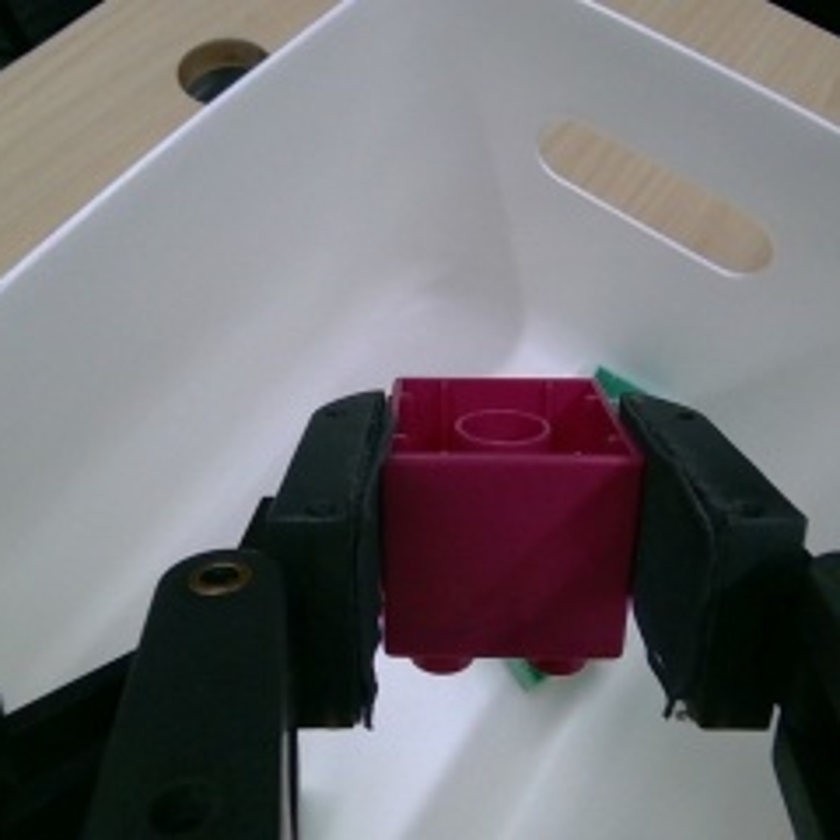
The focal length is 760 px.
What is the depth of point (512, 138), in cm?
25.5
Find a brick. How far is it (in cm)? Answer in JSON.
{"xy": [505, 526], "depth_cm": 8.6}
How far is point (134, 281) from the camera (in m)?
0.19
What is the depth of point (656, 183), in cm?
37.7
